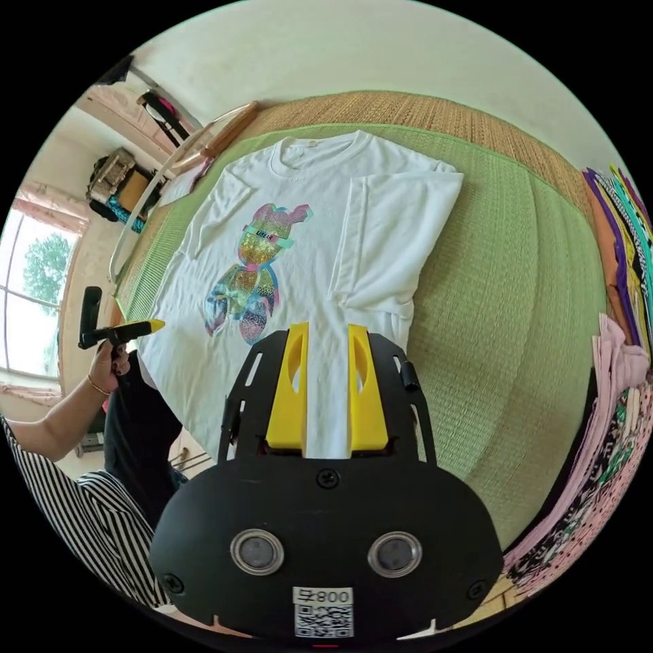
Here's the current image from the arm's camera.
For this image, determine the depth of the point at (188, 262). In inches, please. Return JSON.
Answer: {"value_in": 13.6}
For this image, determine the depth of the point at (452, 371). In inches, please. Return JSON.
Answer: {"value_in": 7.4}
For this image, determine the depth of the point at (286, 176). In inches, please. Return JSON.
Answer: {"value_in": 11.4}
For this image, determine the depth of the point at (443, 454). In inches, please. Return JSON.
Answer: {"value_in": 6.8}
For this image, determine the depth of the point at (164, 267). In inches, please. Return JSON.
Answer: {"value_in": 15.1}
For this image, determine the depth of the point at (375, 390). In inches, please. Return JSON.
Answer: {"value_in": 3.0}
